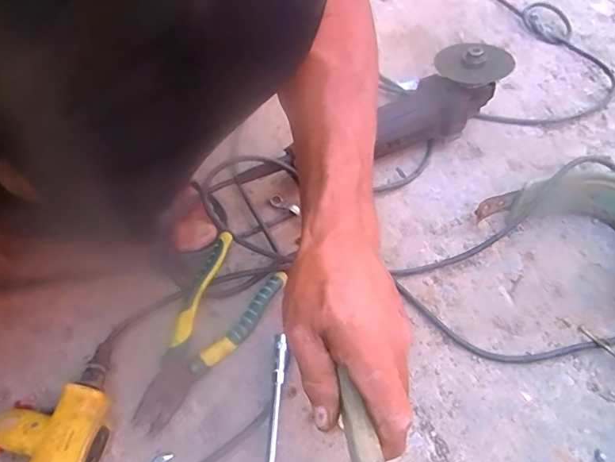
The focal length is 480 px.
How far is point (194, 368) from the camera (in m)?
0.445
